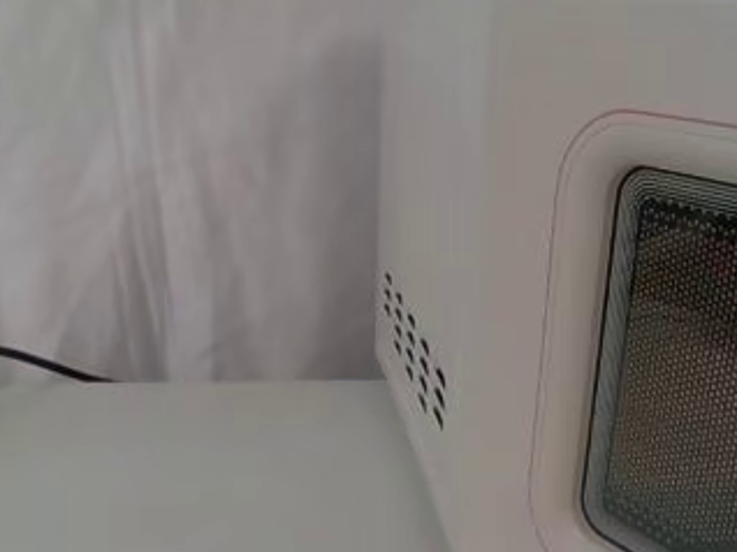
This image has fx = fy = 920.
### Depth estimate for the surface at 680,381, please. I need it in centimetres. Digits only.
27.0

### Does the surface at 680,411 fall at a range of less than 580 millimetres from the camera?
Yes.

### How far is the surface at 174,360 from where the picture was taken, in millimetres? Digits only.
698

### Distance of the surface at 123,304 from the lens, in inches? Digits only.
27.0

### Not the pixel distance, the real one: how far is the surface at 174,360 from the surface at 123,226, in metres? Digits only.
0.106

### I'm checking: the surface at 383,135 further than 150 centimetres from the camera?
No.

